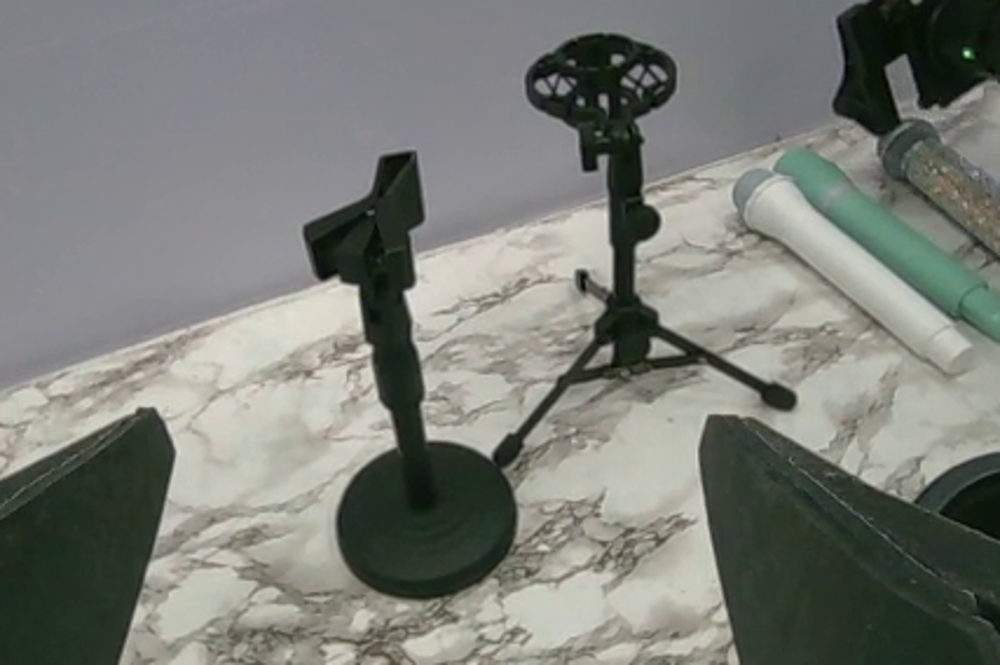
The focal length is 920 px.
Ignoring left-right and up-down, how far ahead of the fingers along the gripper's pointing direction is the black round-base stand at <408, 549>? Measure in cm. Round it.
about 16cm
L/R offset to the black round-base stand at <408, 549> from the tips? Measure in cm. Round it.
left: 3cm
